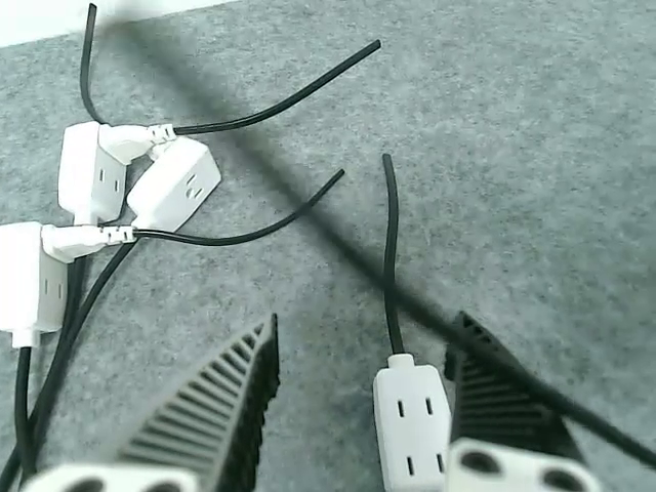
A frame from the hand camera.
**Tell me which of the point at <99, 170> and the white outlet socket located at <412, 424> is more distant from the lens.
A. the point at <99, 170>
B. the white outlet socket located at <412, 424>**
A

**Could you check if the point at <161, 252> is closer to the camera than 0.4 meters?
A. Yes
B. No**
A

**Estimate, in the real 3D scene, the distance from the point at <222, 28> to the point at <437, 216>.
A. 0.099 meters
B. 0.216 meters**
B

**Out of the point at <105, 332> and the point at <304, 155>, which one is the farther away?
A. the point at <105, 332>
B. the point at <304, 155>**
B

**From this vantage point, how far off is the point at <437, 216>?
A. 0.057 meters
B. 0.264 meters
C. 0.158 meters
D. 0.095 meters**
B

